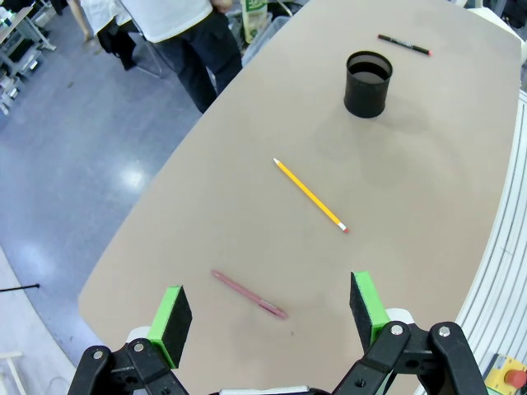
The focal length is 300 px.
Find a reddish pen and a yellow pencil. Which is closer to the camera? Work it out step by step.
Reddish pen: at (277, 312), depth ~ 44.2 cm
Yellow pencil: at (284, 169), depth ~ 52.2 cm
Compare the depths: 44.2 < 52.2
Closer to the camera: reddish pen
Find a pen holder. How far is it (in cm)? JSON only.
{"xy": [368, 70], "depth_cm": 49.4}
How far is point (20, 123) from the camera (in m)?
2.438
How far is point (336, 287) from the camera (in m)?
0.444
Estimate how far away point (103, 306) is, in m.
0.505
